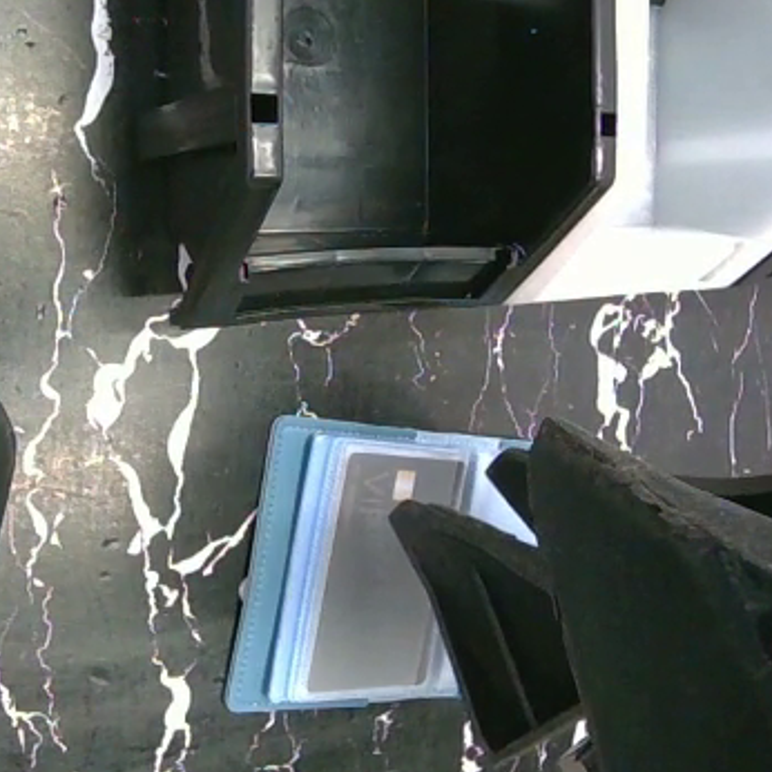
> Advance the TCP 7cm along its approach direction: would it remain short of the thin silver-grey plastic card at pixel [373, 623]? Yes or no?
No
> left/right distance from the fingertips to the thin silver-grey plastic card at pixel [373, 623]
Something like 3.6cm right.
